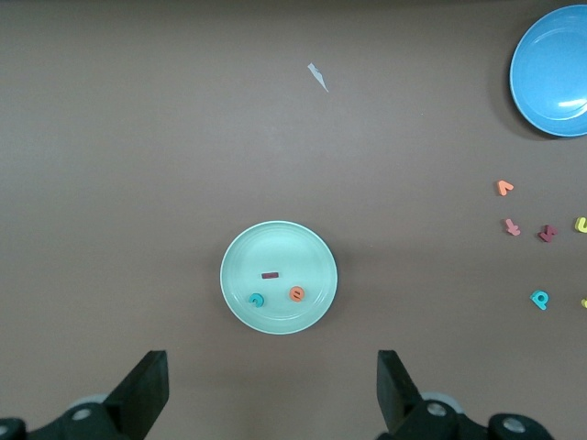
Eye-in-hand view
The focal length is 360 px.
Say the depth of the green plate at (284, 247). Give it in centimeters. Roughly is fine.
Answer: ~61 cm
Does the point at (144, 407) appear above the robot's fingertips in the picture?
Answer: no
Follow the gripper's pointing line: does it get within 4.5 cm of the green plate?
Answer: yes
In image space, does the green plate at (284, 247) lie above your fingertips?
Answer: yes
